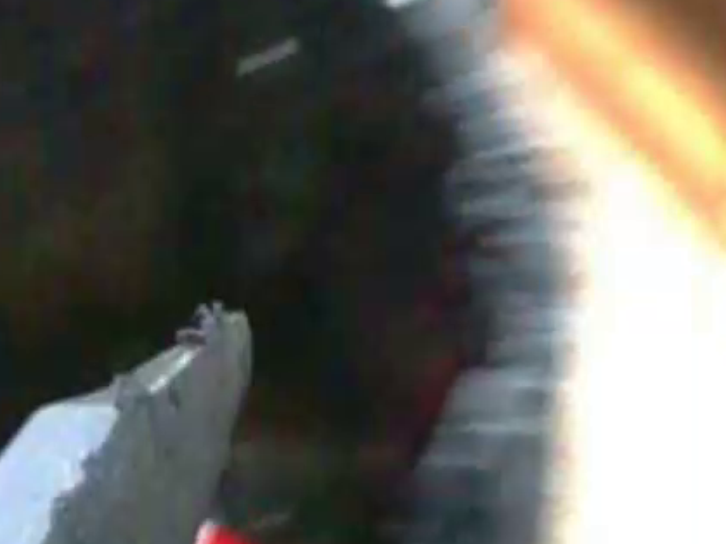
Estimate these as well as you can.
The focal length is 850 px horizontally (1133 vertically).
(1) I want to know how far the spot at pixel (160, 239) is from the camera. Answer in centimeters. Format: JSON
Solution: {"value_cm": 33.9}
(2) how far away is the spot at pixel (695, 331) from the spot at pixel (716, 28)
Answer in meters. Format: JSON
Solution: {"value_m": 0.395}
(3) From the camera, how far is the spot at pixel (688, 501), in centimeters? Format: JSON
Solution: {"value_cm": 64.7}
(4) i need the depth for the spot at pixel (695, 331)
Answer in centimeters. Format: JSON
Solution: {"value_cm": 77.5}
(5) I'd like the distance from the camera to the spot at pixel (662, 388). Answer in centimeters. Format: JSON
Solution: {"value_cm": 72.4}
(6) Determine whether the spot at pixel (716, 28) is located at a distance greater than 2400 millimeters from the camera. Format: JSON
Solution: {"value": false}
